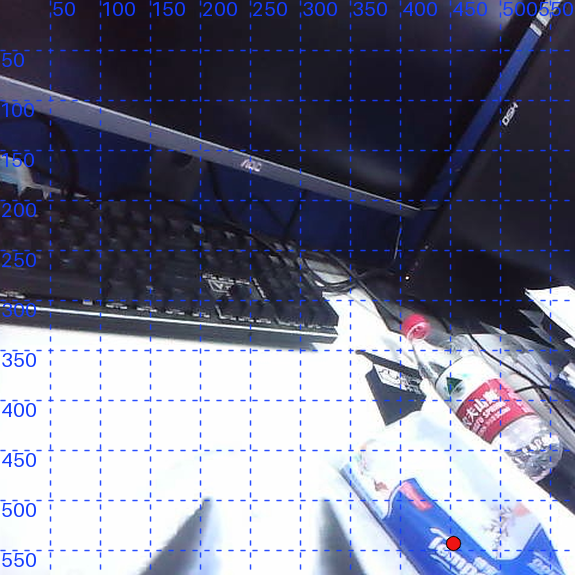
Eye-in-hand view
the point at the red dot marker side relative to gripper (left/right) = right
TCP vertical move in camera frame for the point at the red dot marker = down
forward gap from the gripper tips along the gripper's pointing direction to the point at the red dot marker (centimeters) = 15.5
